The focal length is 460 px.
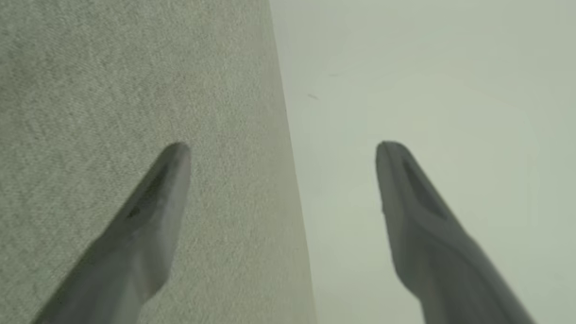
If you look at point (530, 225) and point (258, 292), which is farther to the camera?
point (530, 225)

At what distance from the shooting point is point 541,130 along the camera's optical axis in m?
0.66

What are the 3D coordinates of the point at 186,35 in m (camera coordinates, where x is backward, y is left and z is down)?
(-0.228, 0.051, -0.064)

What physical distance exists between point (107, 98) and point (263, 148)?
0.649 feet

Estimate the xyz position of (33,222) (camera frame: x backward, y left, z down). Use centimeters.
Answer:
(-14.4, 8.1, 1.9)

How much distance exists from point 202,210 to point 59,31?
5.04 inches

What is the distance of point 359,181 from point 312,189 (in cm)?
8.0

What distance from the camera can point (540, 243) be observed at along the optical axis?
0.77 meters

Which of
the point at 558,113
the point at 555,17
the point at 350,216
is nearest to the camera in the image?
the point at 555,17

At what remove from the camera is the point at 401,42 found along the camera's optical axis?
62.3 cm

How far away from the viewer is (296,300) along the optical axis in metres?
0.50

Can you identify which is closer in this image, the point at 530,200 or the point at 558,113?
the point at 558,113

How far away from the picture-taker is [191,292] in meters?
0.24

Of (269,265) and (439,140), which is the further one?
(439,140)

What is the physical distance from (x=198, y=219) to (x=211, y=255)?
29 mm

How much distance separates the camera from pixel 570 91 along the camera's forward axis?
0.62 meters

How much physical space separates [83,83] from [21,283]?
0.228 ft

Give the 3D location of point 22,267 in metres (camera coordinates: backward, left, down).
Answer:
(-0.141, 0.083, 0.033)

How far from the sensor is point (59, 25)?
14.7 cm

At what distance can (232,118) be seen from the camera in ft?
0.95

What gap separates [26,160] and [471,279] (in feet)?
0.42

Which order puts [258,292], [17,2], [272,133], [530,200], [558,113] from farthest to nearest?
[530,200] > [558,113] > [272,133] > [258,292] > [17,2]

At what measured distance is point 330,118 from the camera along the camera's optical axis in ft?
2.31
